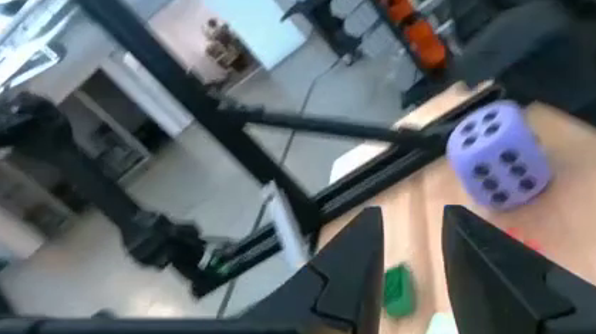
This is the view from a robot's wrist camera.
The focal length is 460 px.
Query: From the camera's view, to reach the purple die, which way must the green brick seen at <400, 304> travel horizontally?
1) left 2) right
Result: 2) right
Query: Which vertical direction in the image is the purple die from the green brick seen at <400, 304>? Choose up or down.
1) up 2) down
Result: 1) up
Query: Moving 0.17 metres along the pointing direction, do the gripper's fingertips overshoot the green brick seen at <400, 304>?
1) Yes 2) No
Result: 2) No
